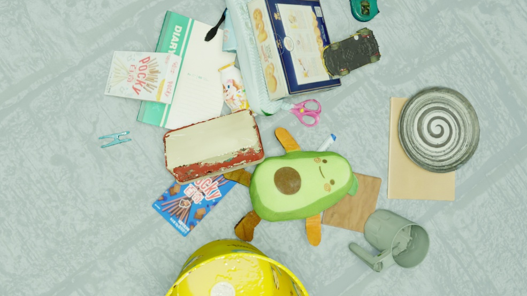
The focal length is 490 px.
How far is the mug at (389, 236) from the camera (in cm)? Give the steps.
Edge pixels: (367, 219), (423, 259)
Physical size ≈ 13.1 cm
Apparent size = sqrt((423 - 367)^2 + (259 - 219)^2) = 69 px
Depth = focal length * physical size / apparent size = 490 * 13.1 / 69 = 93.0 cm
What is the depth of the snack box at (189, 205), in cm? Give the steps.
Edge pixels: (222, 175), (172, 226)
Physical size ≈ 13.3 cm
Apparent size = sqrt((222 - 172)^2 + (226 - 175)^2) = 71 px
Depth = focal length * physical size / apparent size = 490 * 13.3 / 71 = 91.8 cm
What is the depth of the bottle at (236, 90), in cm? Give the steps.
Edge pixels: (226, 64), (239, 111)
Physical size ≈ 9.0 cm
Apparent size = sqrt((239 - 226)^2 + (111 - 64)^2) = 49 px
Depth = focal length * physical size / apparent size = 490 * 9.0 / 49 = 90.0 cm
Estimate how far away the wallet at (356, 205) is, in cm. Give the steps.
Edge pixels: (357, 172), (344, 229)
Physical size ≈ 11.4 cm
Apparent size = sqrt((357 - 344)^2 + (229 - 172)^2) = 58 px
Depth = focal length * physical size / apparent size = 490 * 11.4 / 58 = 96.3 cm
